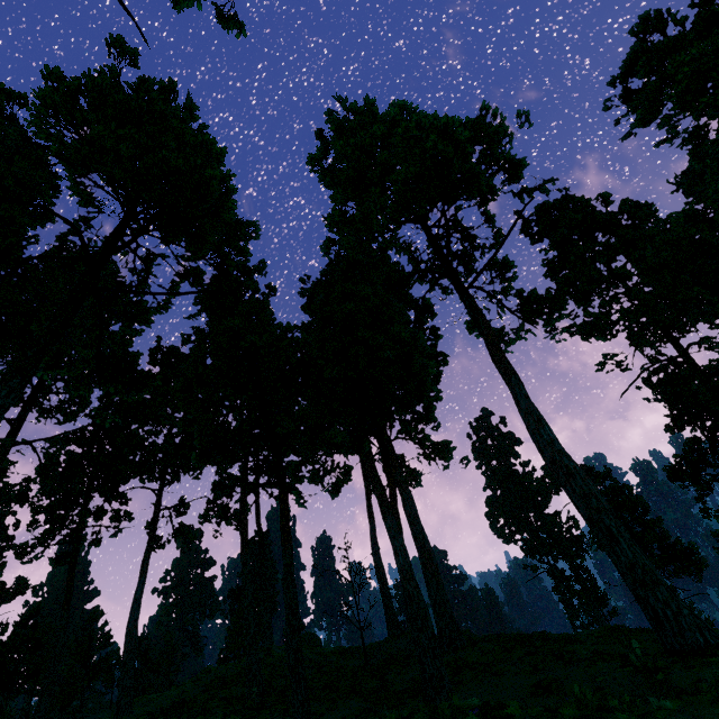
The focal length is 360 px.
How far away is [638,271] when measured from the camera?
25438 millimetres

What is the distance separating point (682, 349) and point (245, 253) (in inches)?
1181

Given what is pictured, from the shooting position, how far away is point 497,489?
60.7 m

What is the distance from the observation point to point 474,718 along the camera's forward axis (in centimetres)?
446

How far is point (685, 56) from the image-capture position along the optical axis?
2112cm

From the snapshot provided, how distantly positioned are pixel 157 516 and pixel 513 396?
29503 mm

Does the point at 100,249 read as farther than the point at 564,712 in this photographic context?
Yes

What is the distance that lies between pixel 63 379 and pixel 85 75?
44.3 metres

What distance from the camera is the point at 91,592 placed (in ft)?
253

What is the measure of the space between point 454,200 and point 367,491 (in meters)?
24.2

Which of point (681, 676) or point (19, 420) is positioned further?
point (19, 420)

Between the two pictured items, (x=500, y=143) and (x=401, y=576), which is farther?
(x=500, y=143)

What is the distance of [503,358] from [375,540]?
18687mm

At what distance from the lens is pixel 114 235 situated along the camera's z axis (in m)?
14.8

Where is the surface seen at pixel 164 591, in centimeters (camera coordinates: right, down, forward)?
(-3900, 4642, 7194)

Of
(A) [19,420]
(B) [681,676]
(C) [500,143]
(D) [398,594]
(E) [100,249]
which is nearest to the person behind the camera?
(B) [681,676]

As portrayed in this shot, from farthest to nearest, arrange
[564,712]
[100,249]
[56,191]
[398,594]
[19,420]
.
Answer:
[398,594], [19,420], [56,191], [100,249], [564,712]

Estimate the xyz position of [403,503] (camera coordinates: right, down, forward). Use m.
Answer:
(3.07, 9.98, 24.84)

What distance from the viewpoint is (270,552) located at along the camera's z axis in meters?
67.7

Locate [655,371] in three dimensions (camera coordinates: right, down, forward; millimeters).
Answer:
(29206, 1164, 35469)

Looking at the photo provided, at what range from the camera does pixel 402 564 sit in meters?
12.6

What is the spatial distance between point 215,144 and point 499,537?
65.0m

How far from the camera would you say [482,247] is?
30.5 metres
